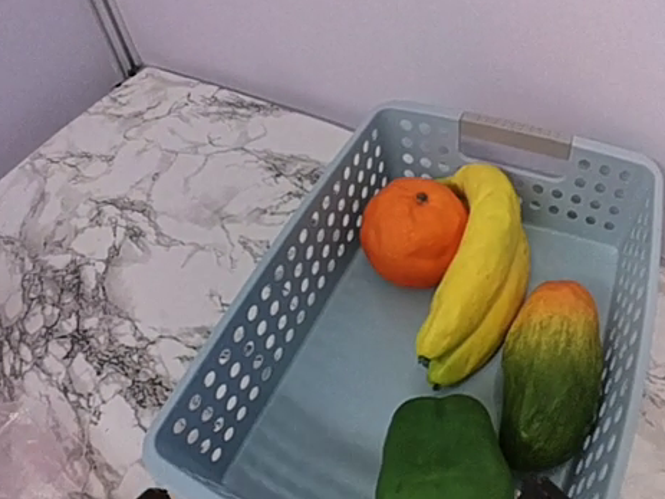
The z-distance from the camera to the surface at (557,63) is 0.30 m.
Behind the surface at (503,304), at a greater camera distance, sits the surface at (430,66), by 0.10 m.
The estimated depth of the surface at (483,470) from the camera is 0.20 m.
Between the surface at (266,74) and the surface at (514,301), the one closer to the camera is the surface at (514,301).
Looking through the camera, the surface at (48,462) is about 0.30 m away.
